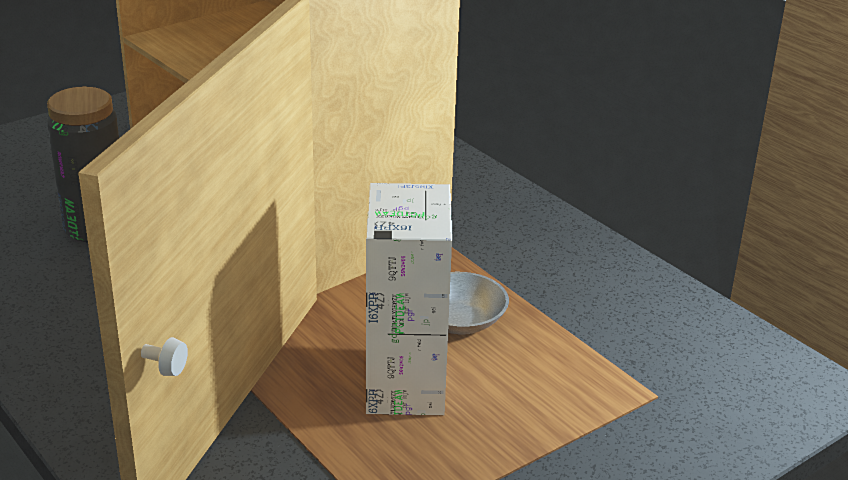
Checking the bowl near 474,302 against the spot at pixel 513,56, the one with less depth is the bowl near 474,302.
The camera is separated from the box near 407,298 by 1.02 m.
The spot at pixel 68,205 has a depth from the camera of 1.28 m.
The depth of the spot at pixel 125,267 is 0.84 m.
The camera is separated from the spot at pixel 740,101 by 3.66 m.
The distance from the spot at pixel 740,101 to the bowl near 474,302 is 2.63 m.
